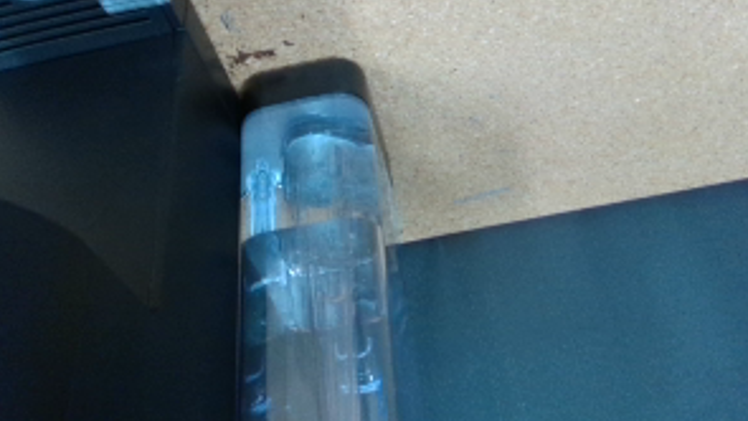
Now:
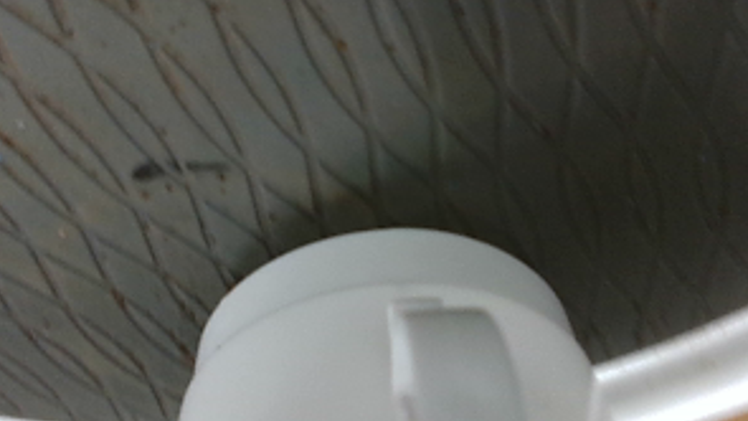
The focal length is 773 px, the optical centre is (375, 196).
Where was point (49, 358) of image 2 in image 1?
out of view
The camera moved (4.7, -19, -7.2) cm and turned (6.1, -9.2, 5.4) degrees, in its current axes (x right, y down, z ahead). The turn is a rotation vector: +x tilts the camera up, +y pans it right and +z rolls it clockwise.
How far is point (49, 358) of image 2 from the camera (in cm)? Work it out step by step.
Match in image 1: out of view, so can't triangulate
Depth ≈ 14.9 cm
